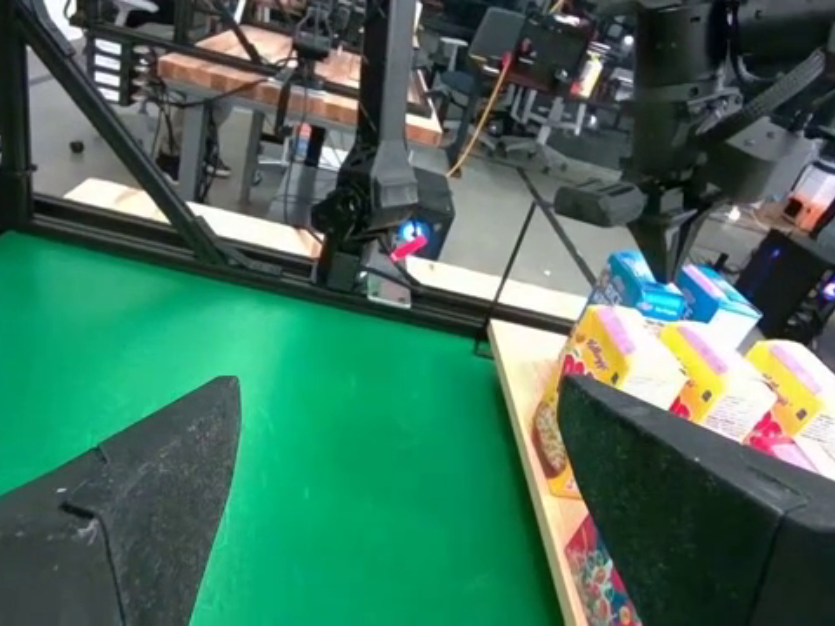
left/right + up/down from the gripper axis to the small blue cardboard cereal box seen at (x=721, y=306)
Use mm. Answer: right 283, then down 105
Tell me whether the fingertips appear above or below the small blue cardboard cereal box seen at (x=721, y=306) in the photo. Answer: below
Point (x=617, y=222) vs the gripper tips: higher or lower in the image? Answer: higher
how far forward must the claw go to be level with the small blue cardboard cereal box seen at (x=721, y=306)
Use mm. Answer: 333
